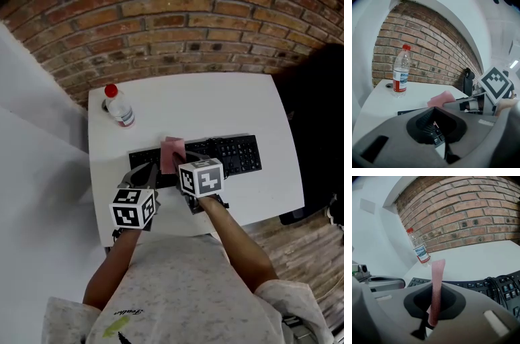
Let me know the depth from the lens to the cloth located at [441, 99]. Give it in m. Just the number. 0.172
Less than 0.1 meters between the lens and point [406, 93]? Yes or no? No.
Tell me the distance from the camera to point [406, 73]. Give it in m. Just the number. 0.179
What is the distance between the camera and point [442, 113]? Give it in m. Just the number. 0.081
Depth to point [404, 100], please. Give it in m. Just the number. 0.199
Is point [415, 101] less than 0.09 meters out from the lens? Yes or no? No.
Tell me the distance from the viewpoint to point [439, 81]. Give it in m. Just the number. 0.574
